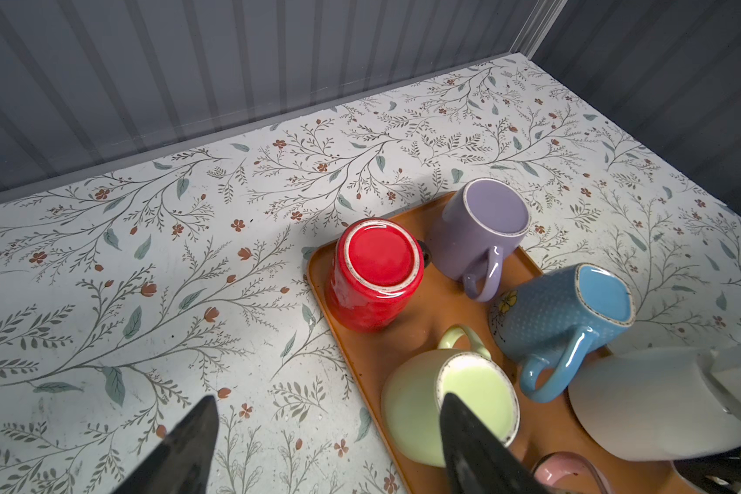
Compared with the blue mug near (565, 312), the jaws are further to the left in the image.
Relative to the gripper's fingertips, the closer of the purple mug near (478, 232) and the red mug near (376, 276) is the red mug.
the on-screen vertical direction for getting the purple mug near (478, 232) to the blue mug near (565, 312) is down
